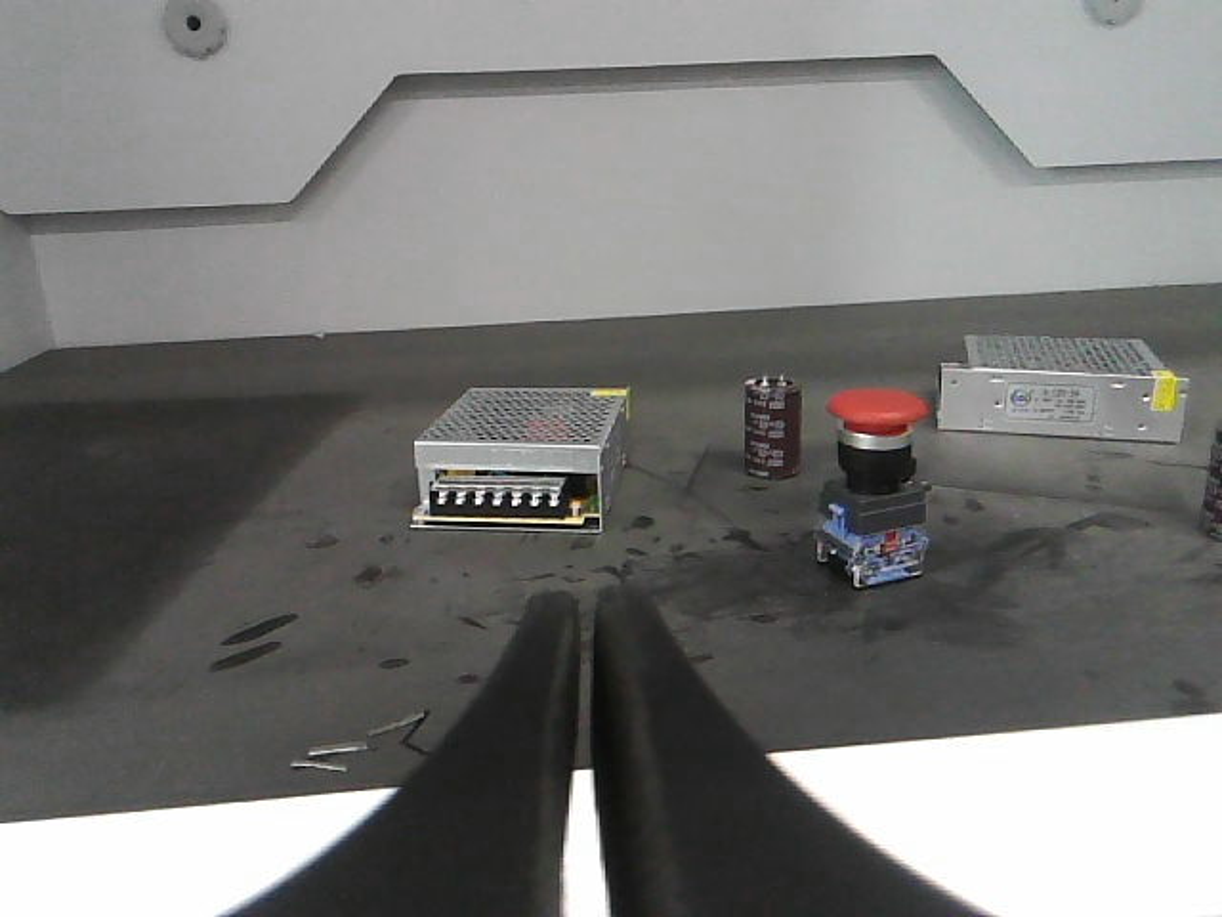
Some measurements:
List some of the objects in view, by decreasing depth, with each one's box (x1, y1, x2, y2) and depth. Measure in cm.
- silver metal power supply: [938, 334, 1190, 443], 54.8 cm
- dark soda can: [745, 376, 802, 480], 50.5 cm
- silver metal power supply: [412, 388, 628, 533], 46.6 cm
- red emergency stop button: [827, 388, 930, 436], 38.1 cm

